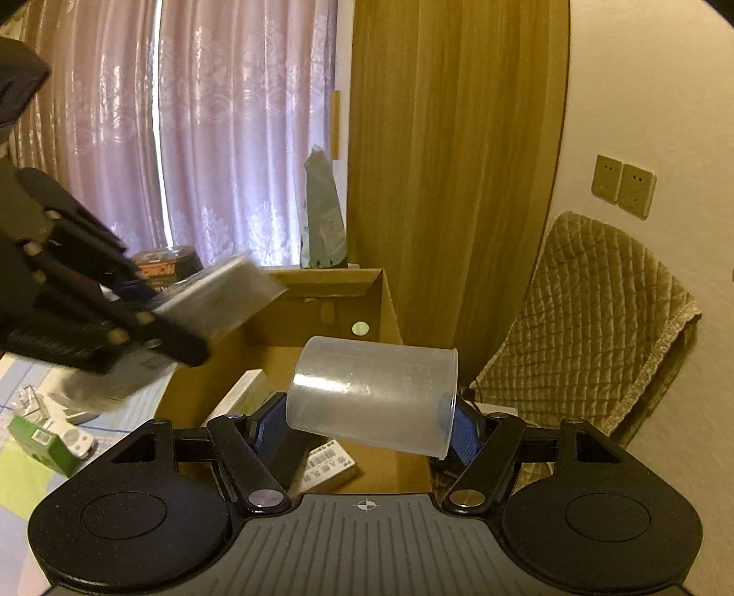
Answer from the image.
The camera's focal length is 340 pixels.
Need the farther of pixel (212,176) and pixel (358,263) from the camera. pixel (212,176)
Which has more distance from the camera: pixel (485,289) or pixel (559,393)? pixel (485,289)
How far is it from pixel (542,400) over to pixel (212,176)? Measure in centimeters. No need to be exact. ~152cm
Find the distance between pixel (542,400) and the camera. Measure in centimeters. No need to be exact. ~67cm
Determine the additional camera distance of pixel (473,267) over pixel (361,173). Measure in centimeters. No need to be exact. ~16cm
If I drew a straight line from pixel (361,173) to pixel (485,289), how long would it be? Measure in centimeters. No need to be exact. ~44cm
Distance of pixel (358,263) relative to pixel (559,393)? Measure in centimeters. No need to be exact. ~52cm
